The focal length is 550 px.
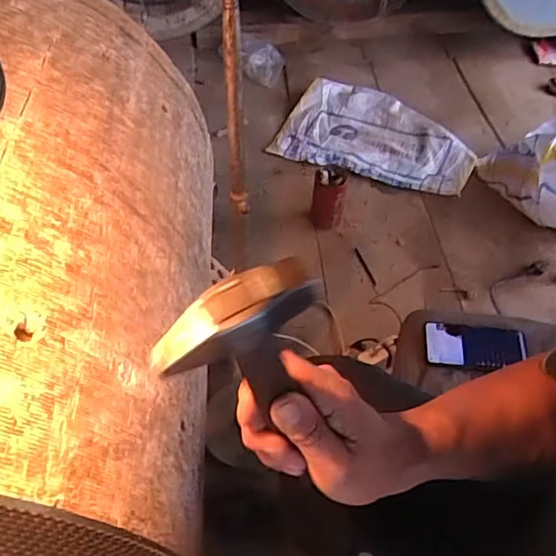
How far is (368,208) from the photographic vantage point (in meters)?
1.334

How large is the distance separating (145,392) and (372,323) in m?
0.741

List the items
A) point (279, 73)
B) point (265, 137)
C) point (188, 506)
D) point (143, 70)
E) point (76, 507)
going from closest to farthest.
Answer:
point (76, 507) < point (188, 506) < point (143, 70) < point (265, 137) < point (279, 73)

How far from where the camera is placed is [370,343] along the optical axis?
1.017 metres

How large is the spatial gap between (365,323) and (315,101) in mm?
752

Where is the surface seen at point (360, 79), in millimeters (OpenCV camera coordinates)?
(261, -630, 1738)

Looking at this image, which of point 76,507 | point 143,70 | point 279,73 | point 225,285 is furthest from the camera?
point 279,73

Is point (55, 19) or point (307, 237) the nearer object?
point (55, 19)

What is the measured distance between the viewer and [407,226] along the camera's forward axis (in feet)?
4.238

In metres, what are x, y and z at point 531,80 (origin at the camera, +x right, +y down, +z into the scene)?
(0.784, -0.612, 1.695)

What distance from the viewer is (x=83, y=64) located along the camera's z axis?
1.900ft

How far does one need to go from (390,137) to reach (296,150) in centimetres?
26.2

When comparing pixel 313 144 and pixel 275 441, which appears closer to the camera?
pixel 275 441

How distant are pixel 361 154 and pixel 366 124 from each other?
14.1 centimetres

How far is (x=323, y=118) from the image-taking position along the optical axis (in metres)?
1.549

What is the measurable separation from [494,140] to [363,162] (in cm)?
39.8

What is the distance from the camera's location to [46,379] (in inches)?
14.70

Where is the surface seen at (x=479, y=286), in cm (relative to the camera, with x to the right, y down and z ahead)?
(44.1, 1.8, 119.8)

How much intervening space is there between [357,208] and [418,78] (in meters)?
0.645

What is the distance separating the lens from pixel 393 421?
39.6cm

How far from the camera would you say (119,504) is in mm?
379

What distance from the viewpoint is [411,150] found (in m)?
1.457
